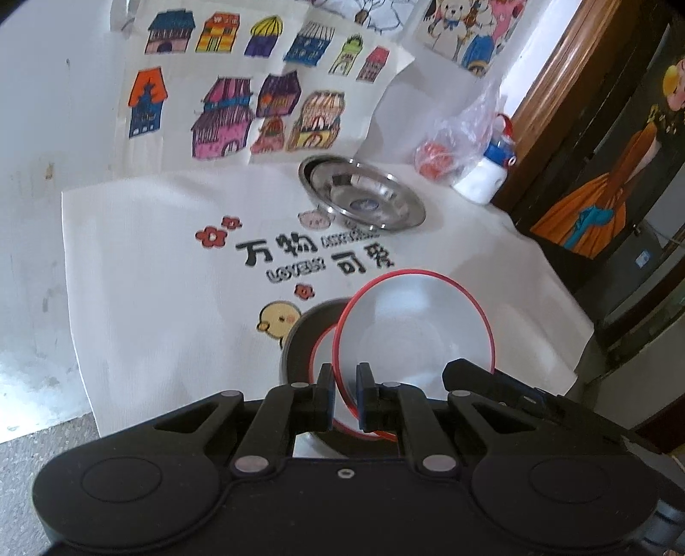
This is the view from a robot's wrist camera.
camera-nearest of the grey bowl located at column 304, row 338 and the point at column 297, row 234 ... The grey bowl located at column 304, row 338
spatial distance the white bowl located at column 411, row 334 to the grey bowl located at column 304, row 338 ... 6.8 cm
the steel plate located at column 364, row 193 depth (from camera) ... 44.1 cm
depth reading for the white bowl located at column 411, row 334 ... 18.1 cm
